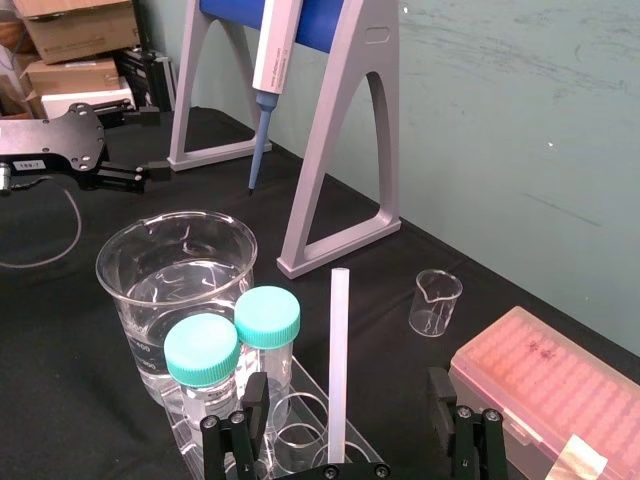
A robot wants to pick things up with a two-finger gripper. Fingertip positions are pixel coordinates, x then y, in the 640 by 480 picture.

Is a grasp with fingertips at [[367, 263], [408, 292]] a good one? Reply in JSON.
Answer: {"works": false, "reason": "finger_hits_object"}

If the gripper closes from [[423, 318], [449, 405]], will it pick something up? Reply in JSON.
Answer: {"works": false, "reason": "finger_hits_object"}

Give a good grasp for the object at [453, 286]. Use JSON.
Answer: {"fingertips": [[398, 297], [465, 320]]}

